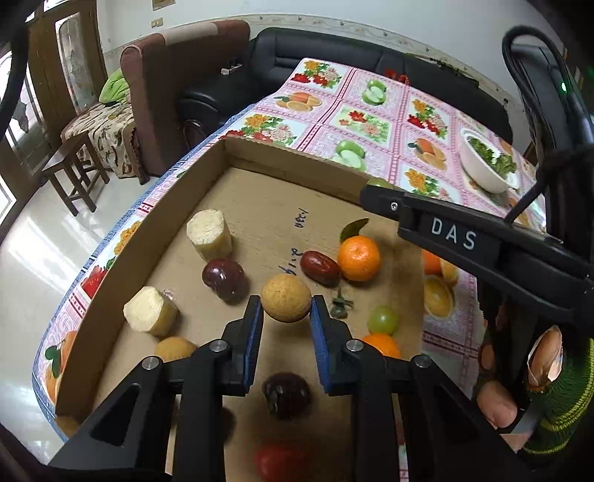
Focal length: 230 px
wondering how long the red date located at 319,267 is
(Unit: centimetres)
3.4
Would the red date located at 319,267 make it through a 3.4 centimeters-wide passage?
yes
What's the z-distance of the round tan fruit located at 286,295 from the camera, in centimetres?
11.0
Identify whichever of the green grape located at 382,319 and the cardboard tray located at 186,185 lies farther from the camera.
cardboard tray
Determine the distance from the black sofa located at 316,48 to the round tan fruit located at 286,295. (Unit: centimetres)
150.8
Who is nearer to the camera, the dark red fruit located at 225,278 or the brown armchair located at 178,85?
dark red fruit
